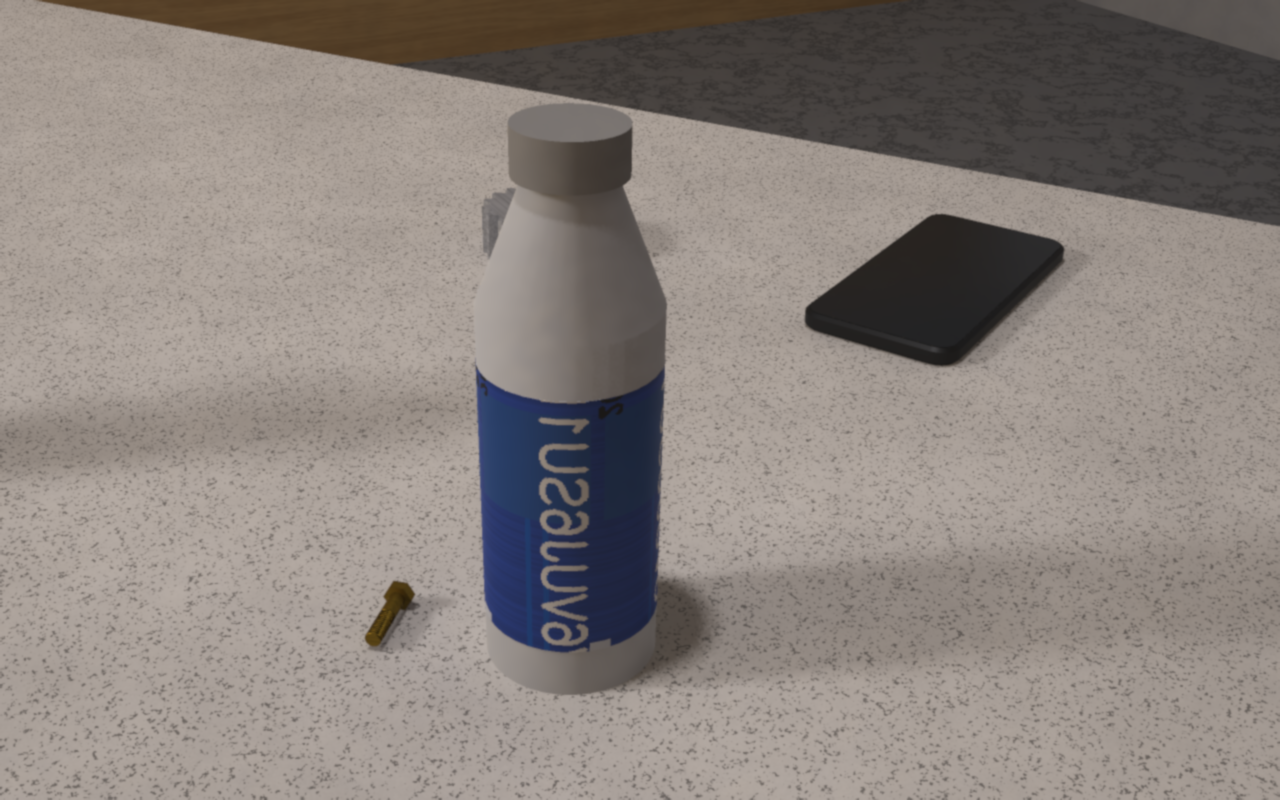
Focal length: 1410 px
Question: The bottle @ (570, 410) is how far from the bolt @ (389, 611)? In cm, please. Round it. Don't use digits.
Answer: Ten centimetres

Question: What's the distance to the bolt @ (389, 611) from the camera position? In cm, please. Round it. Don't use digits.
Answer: Forty-one centimetres

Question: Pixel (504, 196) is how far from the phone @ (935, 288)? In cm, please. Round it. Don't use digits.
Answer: Twenty centimetres

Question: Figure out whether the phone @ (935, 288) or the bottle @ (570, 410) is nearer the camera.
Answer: The bottle

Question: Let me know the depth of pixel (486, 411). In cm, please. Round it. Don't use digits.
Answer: Thirty-six centimetres

